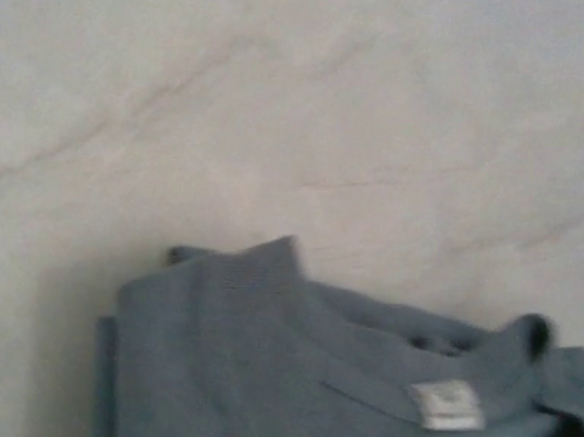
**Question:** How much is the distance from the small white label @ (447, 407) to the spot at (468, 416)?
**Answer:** 0.4 inches

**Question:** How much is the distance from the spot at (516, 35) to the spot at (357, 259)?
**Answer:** 7.1 inches

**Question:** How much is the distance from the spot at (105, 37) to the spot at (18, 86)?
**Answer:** 1.3 inches

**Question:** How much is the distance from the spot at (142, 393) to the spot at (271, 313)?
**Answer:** 1.7 inches

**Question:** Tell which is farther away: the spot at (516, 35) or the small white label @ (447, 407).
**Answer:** the spot at (516, 35)

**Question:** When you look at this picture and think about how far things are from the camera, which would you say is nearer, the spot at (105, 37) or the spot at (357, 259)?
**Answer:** the spot at (105, 37)

